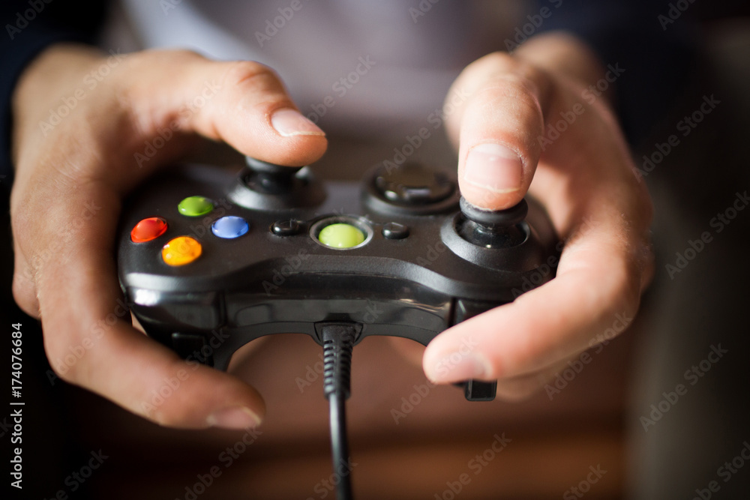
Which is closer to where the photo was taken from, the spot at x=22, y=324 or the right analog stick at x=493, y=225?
The right analog stick at x=493, y=225
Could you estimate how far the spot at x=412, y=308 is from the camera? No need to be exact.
~26 cm
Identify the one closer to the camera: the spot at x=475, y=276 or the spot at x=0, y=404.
The spot at x=475, y=276
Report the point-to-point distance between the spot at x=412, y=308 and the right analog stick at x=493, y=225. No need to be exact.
~4 cm
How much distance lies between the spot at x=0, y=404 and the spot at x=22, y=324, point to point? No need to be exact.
~3 cm
